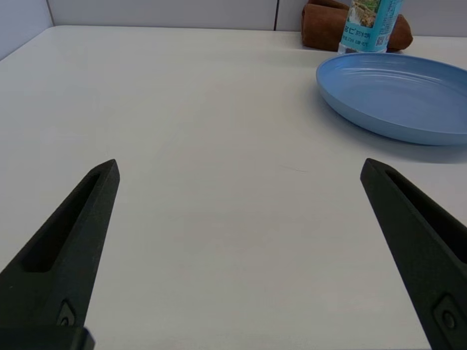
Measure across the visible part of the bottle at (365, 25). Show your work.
Physical size: about 6.1 cm
Edge pixels: (347, 20), (390, 32)
Size in pixels = sqrt((390 - 347)^2 + (32 - 20)^2) = 45 px
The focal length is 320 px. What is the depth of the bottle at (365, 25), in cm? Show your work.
Distance from the camera = focal length * physical size / size in pixels = 320 * 6.1 / 45 = 43.4 cm
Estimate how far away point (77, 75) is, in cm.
42.1
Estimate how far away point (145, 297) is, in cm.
18.9
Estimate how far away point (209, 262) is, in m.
0.209
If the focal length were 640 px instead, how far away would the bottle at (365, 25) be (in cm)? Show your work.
Distance from the camera = focal length * physical size / size in pixels = 640 * 6.1 / 45 = 86.8 cm
